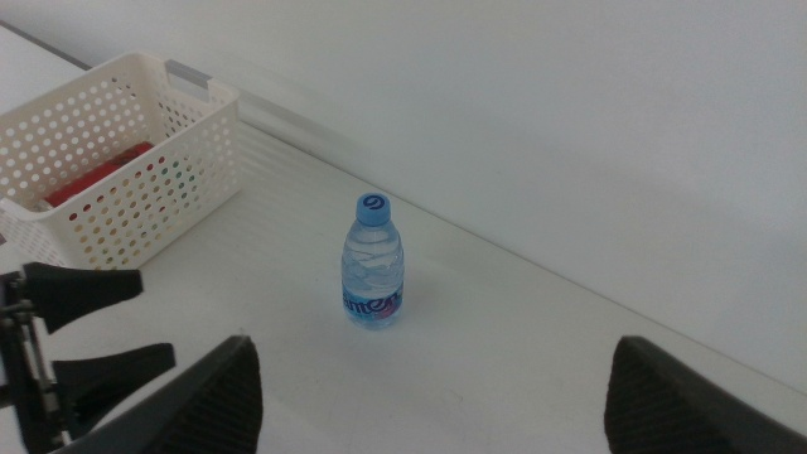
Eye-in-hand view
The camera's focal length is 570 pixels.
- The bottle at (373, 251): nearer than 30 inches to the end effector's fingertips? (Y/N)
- Y
